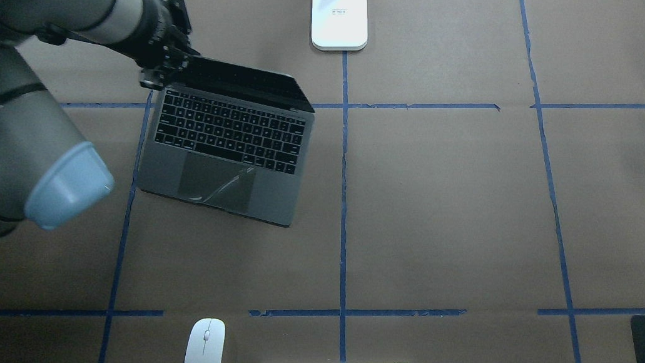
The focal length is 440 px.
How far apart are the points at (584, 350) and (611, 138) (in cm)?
41.1
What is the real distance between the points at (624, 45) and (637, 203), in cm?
35.7
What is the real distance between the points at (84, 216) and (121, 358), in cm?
26.5
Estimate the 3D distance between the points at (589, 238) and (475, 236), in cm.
21.1
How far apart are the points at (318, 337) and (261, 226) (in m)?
0.22
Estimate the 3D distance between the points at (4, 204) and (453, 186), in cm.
67.2
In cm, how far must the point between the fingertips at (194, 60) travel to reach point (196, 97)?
20.2
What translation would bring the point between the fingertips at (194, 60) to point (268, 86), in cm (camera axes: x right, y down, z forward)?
7.1, 0.7, 18.9
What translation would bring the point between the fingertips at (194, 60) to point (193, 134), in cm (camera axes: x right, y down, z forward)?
-7.0, 9.8, 18.7
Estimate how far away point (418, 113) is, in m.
0.90
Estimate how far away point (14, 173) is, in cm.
36.0
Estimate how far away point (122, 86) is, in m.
0.91
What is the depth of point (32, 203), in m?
0.37
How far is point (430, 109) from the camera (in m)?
0.90
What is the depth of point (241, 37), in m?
0.95
